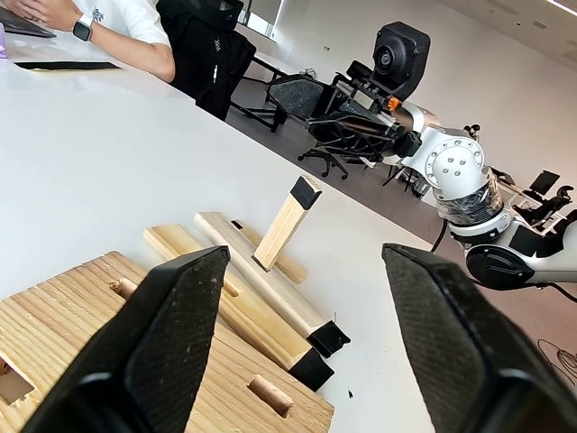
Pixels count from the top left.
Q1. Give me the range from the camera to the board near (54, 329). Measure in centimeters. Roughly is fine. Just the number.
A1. 18

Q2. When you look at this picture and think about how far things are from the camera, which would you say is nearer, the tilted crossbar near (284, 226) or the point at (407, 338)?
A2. point at (407, 338)

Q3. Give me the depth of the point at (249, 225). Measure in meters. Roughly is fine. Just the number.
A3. 0.41

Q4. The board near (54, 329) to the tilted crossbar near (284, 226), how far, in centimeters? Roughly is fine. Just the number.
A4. 20

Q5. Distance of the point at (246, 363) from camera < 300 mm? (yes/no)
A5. yes

